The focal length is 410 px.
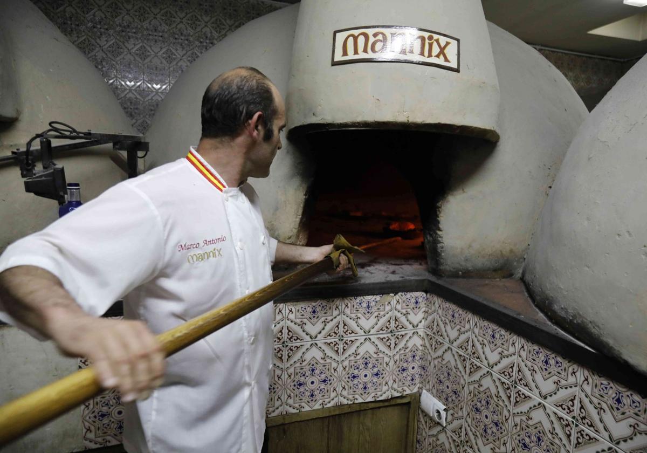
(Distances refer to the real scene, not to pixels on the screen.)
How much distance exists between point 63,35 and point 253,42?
110 cm

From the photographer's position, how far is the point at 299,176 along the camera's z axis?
195cm

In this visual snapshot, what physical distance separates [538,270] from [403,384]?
910 millimetres

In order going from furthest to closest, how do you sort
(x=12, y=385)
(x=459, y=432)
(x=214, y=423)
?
(x=459, y=432)
(x=12, y=385)
(x=214, y=423)

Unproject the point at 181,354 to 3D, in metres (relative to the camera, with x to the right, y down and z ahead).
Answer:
(-0.37, 0.33, 1.05)

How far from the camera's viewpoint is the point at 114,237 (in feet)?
2.77

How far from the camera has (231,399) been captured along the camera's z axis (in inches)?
45.6

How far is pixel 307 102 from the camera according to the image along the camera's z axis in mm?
1653

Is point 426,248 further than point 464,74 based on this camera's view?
Yes

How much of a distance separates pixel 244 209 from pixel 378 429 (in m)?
1.52

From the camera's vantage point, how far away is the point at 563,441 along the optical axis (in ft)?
4.36

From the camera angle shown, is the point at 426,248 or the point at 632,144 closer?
the point at 632,144

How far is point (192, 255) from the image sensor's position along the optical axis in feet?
3.34

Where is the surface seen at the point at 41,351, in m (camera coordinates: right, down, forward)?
(-1.06, 0.47, 1.54)

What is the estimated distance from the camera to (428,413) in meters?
2.04

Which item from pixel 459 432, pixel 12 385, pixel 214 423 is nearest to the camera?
pixel 214 423

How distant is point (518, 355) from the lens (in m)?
1.49

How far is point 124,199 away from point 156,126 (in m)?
1.70

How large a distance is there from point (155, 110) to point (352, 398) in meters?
2.31

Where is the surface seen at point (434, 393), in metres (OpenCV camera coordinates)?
(0.55, 0.83, 2.02)

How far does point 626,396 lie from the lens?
3.73 feet

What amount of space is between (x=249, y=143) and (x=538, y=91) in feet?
5.72

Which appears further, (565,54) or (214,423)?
(565,54)
